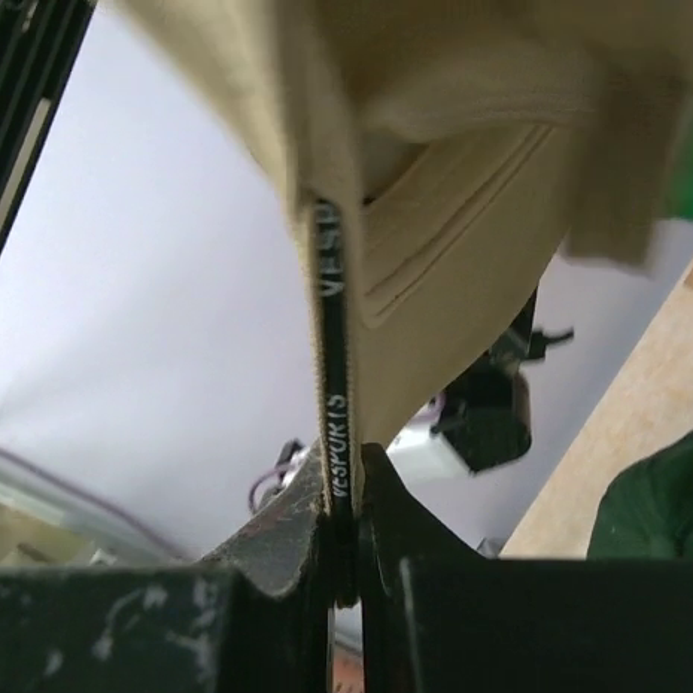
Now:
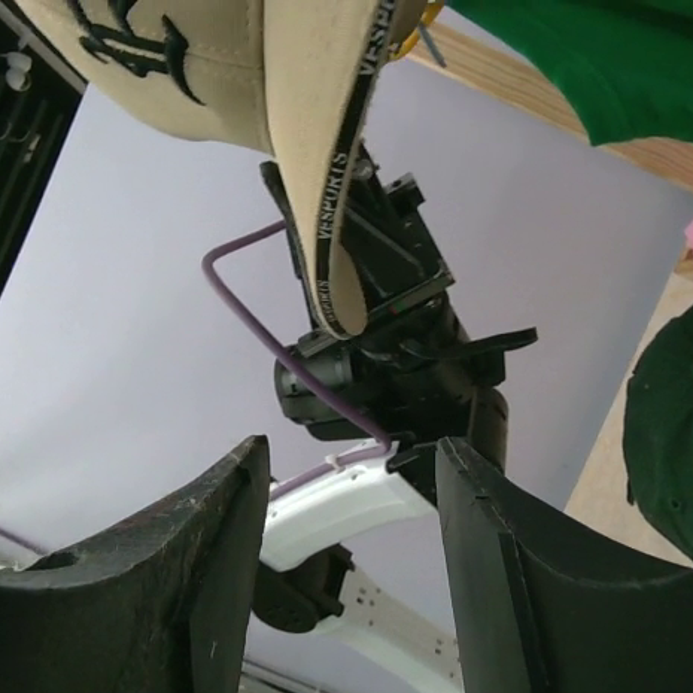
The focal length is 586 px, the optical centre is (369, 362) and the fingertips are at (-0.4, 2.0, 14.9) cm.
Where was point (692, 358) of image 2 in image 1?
[654, 533]
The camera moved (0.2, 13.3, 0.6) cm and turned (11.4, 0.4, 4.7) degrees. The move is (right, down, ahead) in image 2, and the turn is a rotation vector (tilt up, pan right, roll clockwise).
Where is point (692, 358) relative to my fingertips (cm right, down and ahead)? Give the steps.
Same point in image 1: (654, 533)
Lens distortion: small
With the camera's turn undone = (654, 533) rotated by (-11.4, -0.4, -4.7) degrees = (690, 641)
Disparity in y = 641 - 358 = 283 px
Pixels from centre = 641 - 362 = 279 px
Depth = (focal length × move down - pixels from centre × move ahead) / disparity = (586 × 13.3 - 279 × 0.6) / 283 = (7793.8 - 167.4) / 283 = 7626.4 / 283 = 26.9 cm
Right of the camera ≈ 15.0 cm
Down from the camera ≈ -0.2 cm
From the fingertips = (right, down, depth) - fingertips = (15.0, -0.2, 26.9) - (-0.4, 2.0, 14.9) = (15.4, -2.2, 12.0) cm
Would the fingertips close on that exact spot? no
